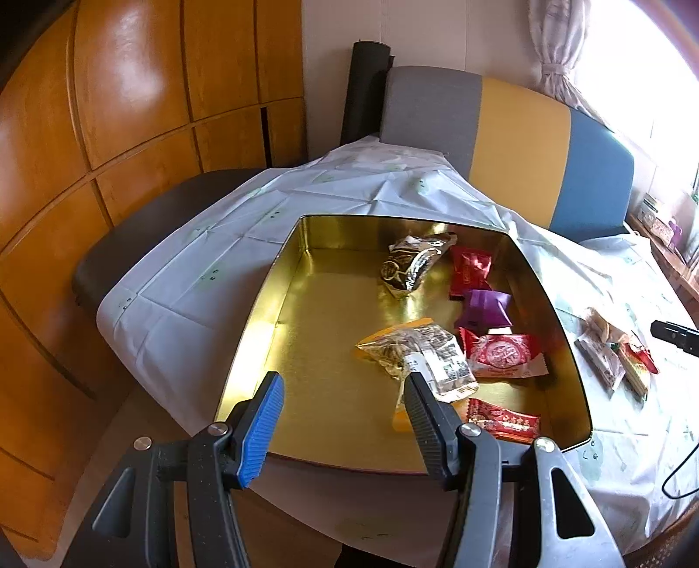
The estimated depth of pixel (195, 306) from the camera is 0.287 meters.
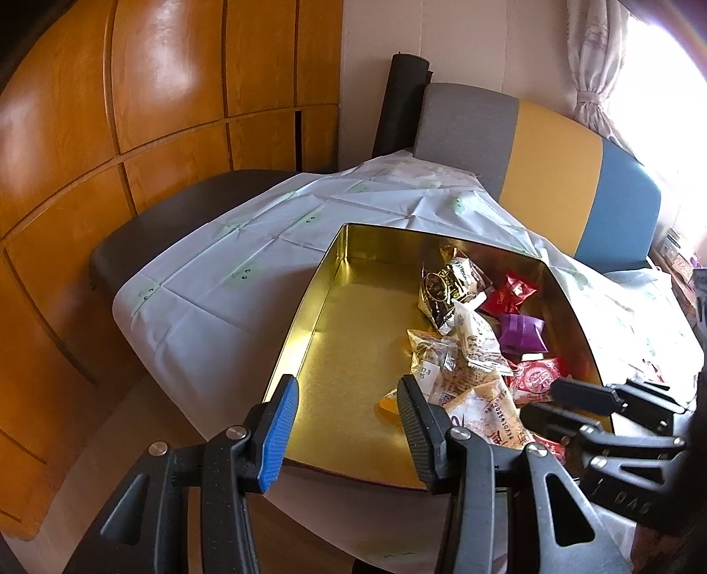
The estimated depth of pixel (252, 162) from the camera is 0.863 meters.
